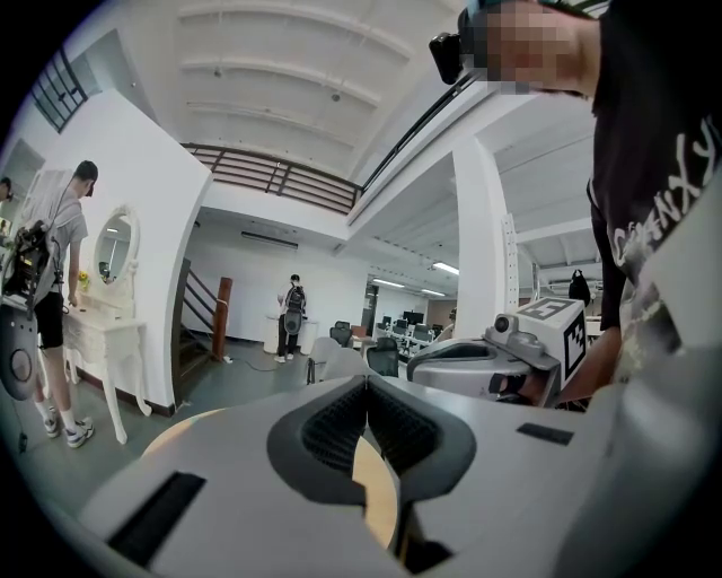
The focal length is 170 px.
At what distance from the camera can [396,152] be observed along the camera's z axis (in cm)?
212.4

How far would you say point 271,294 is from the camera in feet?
10.354

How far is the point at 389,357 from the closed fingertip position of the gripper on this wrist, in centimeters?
206.8

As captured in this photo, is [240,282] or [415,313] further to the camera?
[415,313]

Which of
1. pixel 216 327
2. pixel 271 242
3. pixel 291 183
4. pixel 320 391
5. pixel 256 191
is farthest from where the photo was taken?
pixel 271 242

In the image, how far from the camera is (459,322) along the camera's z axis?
813mm

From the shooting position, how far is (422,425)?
61 mm

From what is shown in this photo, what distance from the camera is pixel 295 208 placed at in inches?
98.03

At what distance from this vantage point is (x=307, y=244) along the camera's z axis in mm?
3484

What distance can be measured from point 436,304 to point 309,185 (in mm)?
4918

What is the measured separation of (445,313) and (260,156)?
6.155 m

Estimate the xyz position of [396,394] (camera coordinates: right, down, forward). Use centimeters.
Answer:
(1.7, 5.5, 8.1)

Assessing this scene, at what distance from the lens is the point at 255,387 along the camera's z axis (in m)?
1.656

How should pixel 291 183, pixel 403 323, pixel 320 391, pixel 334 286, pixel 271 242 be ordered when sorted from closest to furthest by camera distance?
pixel 320 391
pixel 291 183
pixel 271 242
pixel 334 286
pixel 403 323

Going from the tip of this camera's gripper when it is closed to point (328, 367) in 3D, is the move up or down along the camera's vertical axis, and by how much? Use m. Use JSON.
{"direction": "down", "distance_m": 0.522}

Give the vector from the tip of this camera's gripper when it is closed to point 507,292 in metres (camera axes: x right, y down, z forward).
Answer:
(0.694, -0.042, 0.578)

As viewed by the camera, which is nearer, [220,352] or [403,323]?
[220,352]

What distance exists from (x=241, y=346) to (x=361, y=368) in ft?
9.501

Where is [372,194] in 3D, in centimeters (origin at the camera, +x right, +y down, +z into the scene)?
(12.4, -123.5, 202.2)

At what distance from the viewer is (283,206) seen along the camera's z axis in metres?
2.408

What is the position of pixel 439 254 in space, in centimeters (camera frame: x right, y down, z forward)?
(161.8, -76.6, 340.6)

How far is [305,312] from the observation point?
3.395 meters

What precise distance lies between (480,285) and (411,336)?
447.7 centimetres

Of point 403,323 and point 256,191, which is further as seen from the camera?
point 403,323

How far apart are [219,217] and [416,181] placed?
3233 mm

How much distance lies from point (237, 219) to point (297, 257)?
54.67 inches

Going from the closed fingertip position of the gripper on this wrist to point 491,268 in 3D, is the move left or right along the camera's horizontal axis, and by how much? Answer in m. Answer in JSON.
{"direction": "right", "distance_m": 0.597}
